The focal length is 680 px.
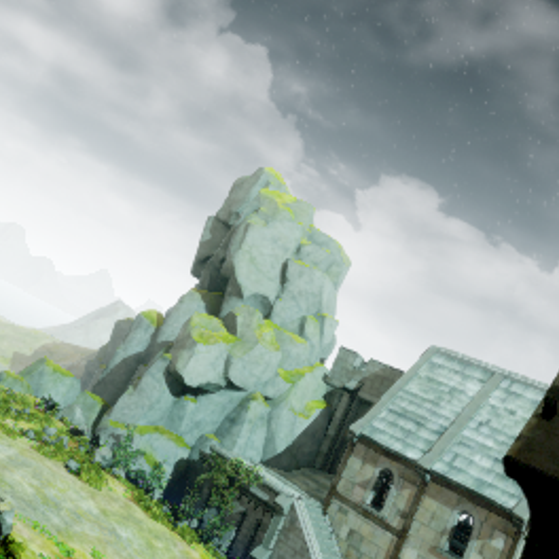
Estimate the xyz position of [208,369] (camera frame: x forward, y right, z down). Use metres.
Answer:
(37.62, -4.04, 4.76)

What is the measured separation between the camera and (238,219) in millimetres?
46042

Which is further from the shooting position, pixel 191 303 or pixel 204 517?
pixel 191 303

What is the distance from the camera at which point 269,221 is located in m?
44.4

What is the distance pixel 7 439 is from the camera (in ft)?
90.2

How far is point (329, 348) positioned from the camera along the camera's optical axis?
4403cm

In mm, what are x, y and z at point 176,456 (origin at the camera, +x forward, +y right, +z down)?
(37079, -5647, 9231)

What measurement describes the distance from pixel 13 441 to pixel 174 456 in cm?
1104

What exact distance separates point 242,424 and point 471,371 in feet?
40.4

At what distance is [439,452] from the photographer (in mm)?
32450

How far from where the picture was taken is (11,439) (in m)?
27.8

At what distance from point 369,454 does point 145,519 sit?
11193 millimetres

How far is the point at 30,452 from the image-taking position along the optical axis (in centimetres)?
2752

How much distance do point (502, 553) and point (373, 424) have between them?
7.81 metres

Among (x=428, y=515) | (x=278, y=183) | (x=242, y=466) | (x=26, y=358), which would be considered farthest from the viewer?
(x=26, y=358)

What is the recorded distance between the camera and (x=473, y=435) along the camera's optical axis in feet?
109

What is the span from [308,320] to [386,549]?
46.7ft

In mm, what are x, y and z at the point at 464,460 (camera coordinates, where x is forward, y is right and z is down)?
(32007, 8034, 7828)

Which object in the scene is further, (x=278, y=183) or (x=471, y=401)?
(x=278, y=183)

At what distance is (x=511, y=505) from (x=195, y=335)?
17487 mm

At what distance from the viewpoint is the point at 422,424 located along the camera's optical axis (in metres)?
34.1

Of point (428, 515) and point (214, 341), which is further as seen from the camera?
point (214, 341)

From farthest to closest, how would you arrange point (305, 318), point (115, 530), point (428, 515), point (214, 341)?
point (305, 318) → point (214, 341) → point (428, 515) → point (115, 530)
